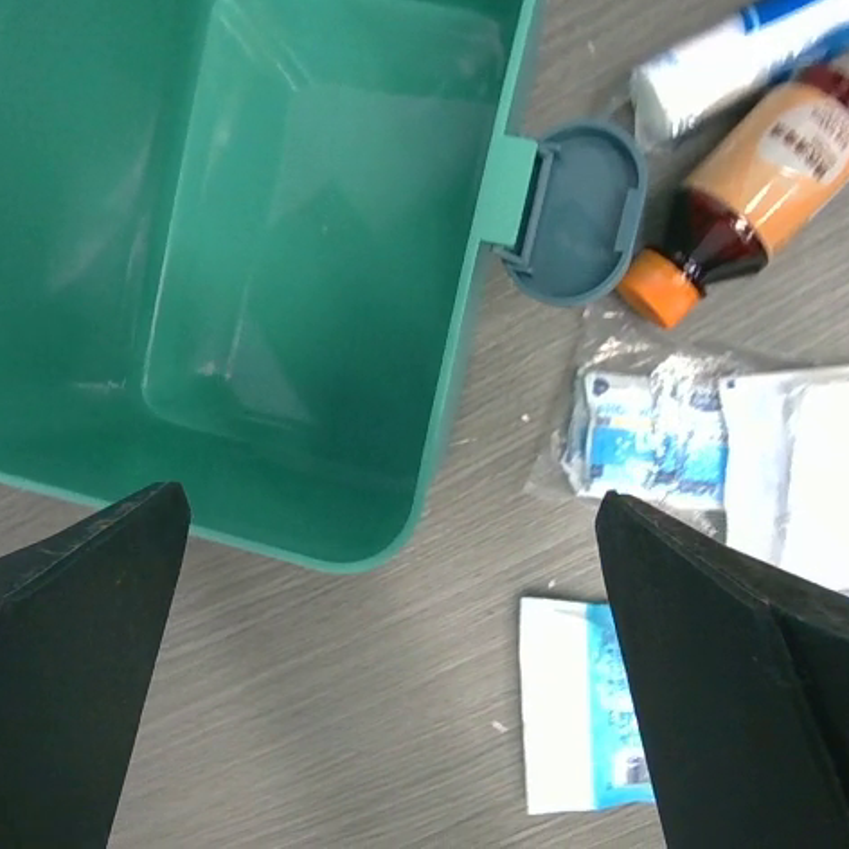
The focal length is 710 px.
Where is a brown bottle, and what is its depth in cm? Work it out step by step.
Position in the image: (813, 134)
Endpoints: (709, 157), (789, 238)
Apparent size = √((789 - 709)² + (238 - 157)²) = 114 px
True size ≈ 4.1 cm
Depth = focal length × true size / apparent size = 710 × 4.1 / 114 = 25.5 cm
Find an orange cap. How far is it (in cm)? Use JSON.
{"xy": [657, 290], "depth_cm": 25.9}
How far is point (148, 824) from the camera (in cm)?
34.2
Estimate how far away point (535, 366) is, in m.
0.30
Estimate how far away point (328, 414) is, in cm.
31.4
